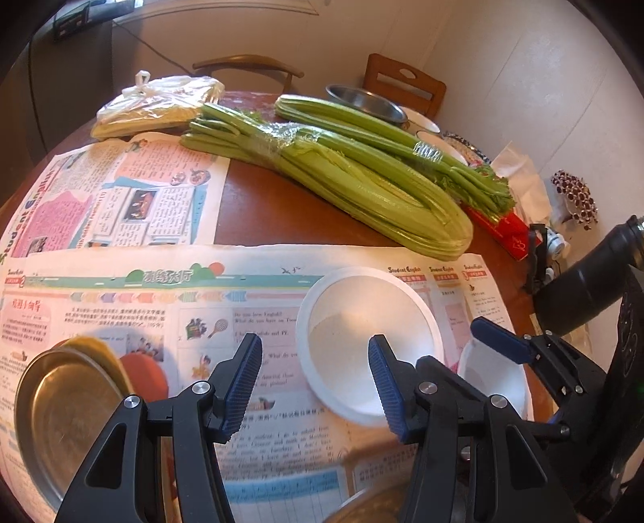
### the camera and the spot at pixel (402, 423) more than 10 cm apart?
No

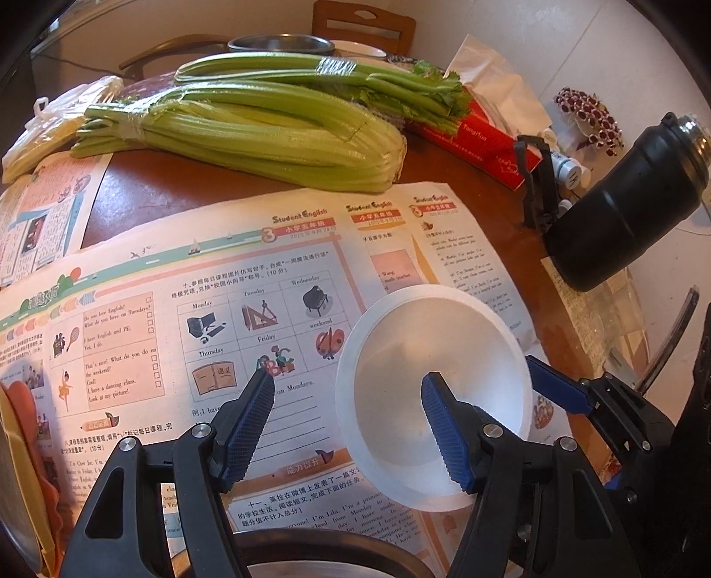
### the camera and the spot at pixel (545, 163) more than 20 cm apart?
Yes

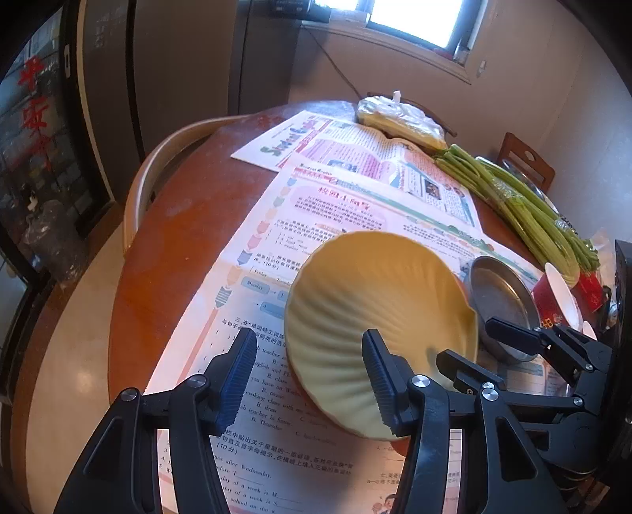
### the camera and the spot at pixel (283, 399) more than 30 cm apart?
No

